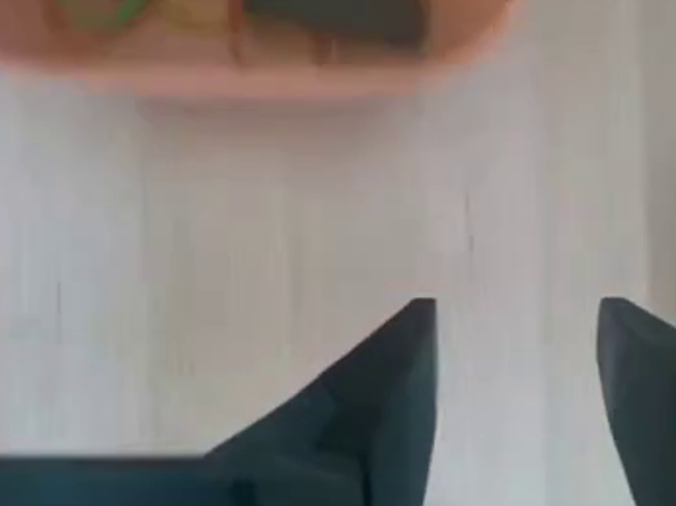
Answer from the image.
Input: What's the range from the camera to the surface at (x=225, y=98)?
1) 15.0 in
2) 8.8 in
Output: 2)
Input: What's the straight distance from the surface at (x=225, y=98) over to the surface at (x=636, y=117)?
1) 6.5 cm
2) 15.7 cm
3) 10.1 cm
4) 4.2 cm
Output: 2)
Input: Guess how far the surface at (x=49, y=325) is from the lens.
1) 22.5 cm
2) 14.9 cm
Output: 1)
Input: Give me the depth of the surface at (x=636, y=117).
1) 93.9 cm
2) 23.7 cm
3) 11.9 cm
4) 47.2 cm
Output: 2)
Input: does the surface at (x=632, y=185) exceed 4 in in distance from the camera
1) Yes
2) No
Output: 1)
